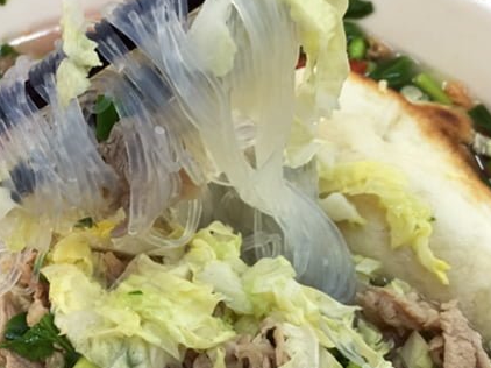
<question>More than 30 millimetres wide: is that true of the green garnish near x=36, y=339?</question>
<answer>No.</answer>
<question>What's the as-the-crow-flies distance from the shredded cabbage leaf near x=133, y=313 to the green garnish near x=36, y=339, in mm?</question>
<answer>24 millimetres.</answer>
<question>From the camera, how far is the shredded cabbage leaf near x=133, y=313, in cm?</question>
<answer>26.2 centimetres.</answer>
